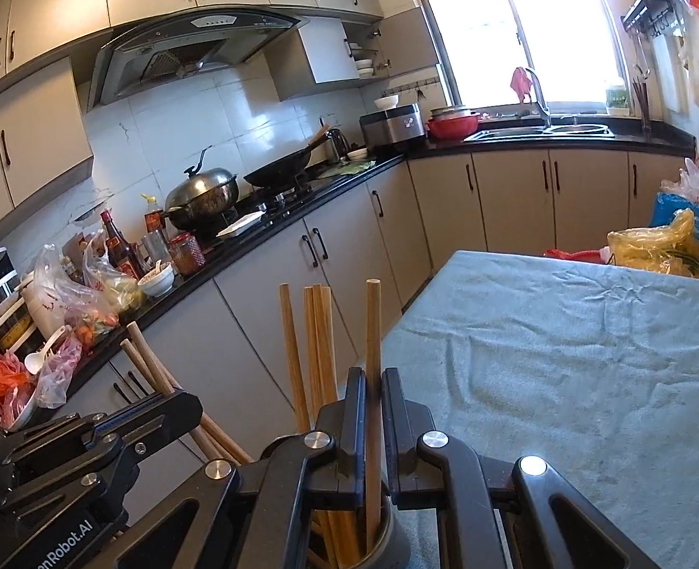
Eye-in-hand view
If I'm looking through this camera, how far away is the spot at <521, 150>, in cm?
The depth is 114.0 cm.
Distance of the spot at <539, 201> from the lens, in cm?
120.9 cm, roughly.
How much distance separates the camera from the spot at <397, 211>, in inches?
Depth: 59.8 in.
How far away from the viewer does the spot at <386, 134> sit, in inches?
56.8 in or so.
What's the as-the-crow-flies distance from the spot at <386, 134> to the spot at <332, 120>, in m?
It's about 0.591 m.
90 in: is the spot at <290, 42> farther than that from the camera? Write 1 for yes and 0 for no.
0
